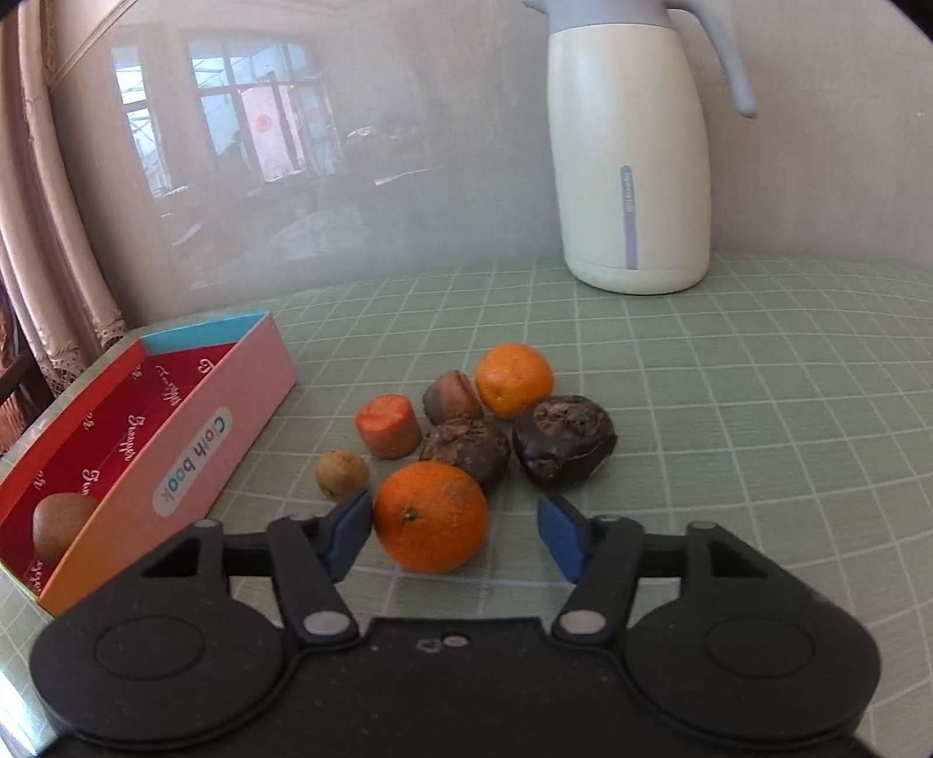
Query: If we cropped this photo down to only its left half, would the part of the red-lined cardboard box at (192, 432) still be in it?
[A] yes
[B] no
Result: A
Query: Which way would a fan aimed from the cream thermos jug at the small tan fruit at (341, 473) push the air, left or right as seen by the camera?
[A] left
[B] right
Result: A
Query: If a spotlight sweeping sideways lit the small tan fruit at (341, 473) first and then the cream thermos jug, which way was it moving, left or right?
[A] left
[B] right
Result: B
